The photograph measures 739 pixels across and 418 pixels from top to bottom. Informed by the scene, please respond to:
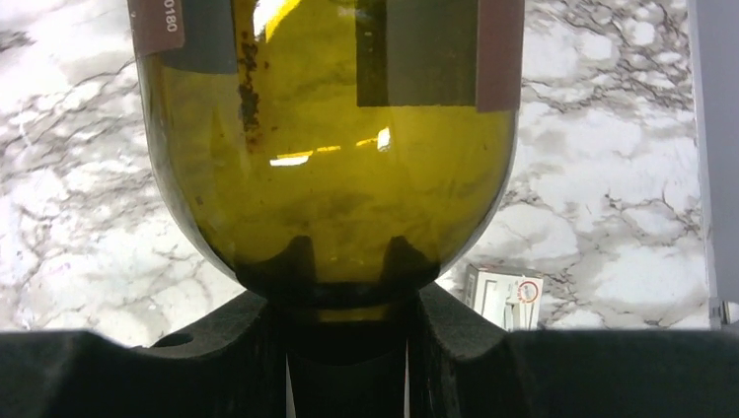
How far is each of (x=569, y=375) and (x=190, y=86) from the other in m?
0.074

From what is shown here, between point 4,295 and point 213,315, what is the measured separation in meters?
0.370

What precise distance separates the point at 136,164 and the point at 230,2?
32.2 cm

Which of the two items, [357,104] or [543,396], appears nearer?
[543,396]

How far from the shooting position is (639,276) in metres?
0.380

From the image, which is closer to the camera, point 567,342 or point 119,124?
point 567,342

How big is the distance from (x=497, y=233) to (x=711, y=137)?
226 millimetres

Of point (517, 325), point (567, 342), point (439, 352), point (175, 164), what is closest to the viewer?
point (567, 342)

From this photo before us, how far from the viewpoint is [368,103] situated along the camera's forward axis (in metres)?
0.074

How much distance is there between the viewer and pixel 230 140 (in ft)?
0.252

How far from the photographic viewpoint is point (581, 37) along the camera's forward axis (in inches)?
14.40

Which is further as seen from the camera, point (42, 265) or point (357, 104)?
point (42, 265)

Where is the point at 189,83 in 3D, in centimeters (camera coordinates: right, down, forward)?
(-3.3, -2.3, 7.7)

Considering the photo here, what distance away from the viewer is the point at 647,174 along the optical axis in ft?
1.234

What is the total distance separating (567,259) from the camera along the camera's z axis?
14.77 inches

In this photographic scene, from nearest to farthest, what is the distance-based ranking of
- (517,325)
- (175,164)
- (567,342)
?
1. (567,342)
2. (175,164)
3. (517,325)

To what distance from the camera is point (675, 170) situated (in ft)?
1.239

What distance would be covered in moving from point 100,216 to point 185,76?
329 millimetres

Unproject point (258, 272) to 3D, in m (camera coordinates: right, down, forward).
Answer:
(-0.023, 0.013, 0.088)

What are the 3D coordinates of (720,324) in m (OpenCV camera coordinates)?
(0.342, 0.113, 0.413)

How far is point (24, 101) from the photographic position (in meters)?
0.338

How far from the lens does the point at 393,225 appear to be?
81 millimetres

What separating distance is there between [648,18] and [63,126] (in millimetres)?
503
